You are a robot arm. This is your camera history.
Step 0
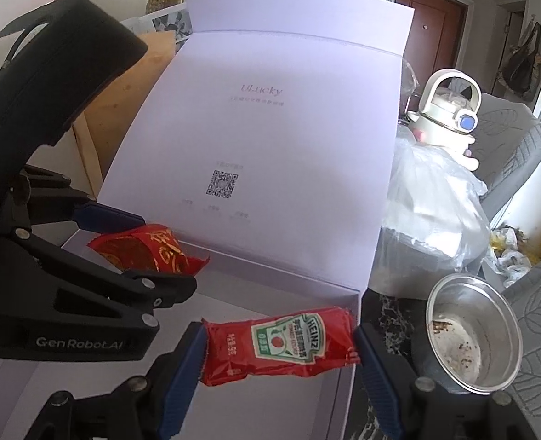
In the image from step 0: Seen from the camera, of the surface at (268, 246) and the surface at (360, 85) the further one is the surface at (360, 85).
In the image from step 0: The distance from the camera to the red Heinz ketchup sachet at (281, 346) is 11.0 cm.
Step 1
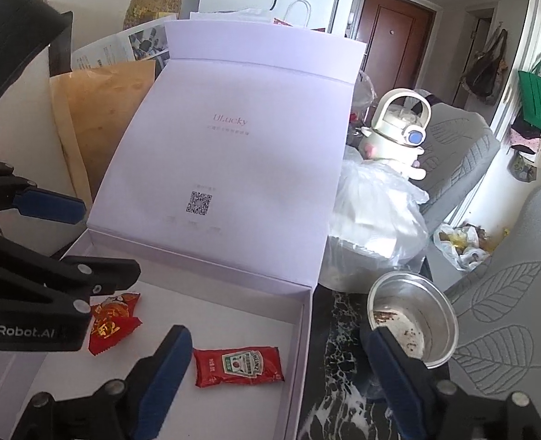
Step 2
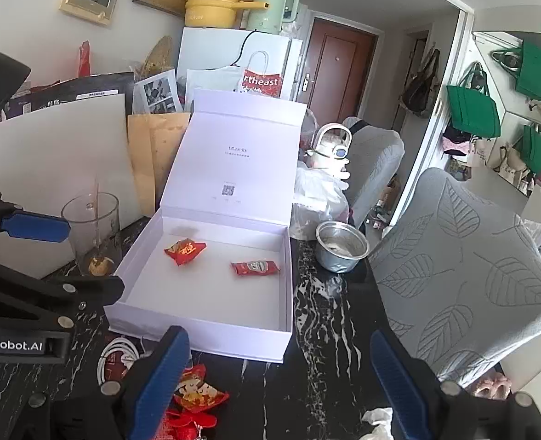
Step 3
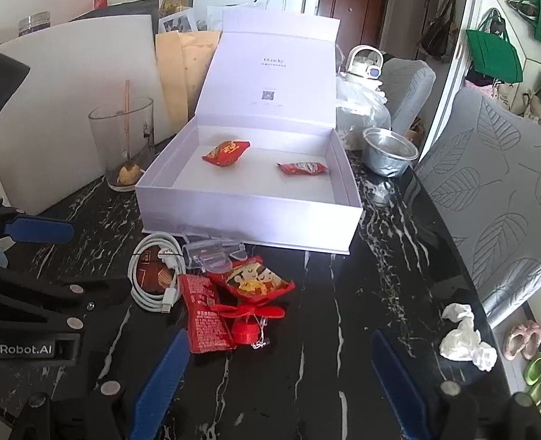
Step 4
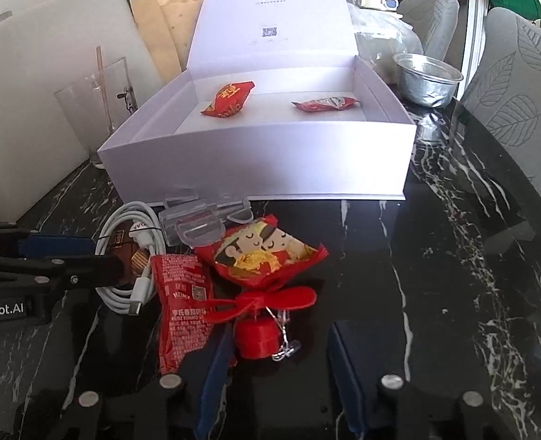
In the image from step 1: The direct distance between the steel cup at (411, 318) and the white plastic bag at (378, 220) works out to 11.9 cm.
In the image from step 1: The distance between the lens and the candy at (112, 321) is 18.5 cm.
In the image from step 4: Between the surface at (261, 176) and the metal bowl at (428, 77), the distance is 25.5 cm.
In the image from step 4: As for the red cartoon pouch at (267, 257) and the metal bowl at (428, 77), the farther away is the metal bowl.
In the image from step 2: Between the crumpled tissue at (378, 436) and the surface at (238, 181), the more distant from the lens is the surface at (238, 181).
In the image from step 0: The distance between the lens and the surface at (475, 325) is 18.9 cm.
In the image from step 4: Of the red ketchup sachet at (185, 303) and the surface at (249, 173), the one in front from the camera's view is the red ketchup sachet at (185, 303).
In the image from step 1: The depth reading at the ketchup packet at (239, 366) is 20.6 cm.
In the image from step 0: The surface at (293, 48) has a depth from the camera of 23.3 cm.
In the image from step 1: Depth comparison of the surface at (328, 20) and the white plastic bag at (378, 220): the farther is the surface at (328, 20).
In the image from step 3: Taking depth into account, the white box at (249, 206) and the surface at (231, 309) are 9.9 cm apart.
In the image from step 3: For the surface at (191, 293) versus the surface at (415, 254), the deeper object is the surface at (415, 254).
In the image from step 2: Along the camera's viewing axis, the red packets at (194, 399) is 22.7 cm out.
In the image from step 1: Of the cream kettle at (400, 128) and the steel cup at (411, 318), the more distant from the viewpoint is the cream kettle.
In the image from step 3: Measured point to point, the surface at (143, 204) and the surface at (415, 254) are 30.7 cm apart.
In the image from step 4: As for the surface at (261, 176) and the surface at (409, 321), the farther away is the surface at (261, 176).
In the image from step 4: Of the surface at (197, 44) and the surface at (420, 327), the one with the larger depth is the surface at (197, 44).
